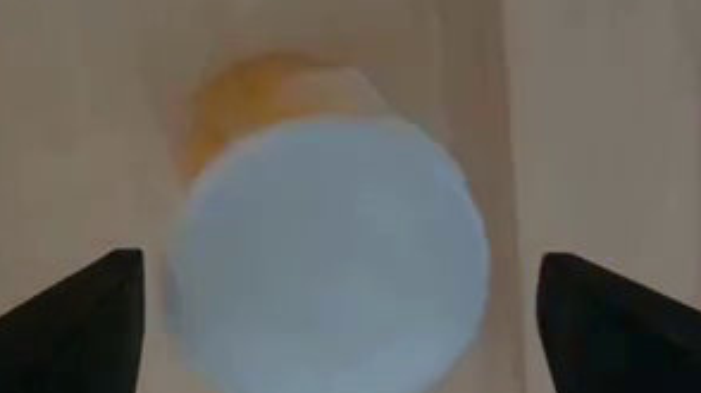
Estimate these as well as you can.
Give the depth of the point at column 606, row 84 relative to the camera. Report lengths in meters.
About 0.179 m from the camera.
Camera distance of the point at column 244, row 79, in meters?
0.158 m from the camera.
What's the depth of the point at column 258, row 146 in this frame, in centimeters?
Depth: 9.5 cm.
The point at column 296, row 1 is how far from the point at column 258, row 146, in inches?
About 2.8 in.
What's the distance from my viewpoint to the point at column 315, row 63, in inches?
Depth: 6.4 in.
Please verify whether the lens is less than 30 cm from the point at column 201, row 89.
yes
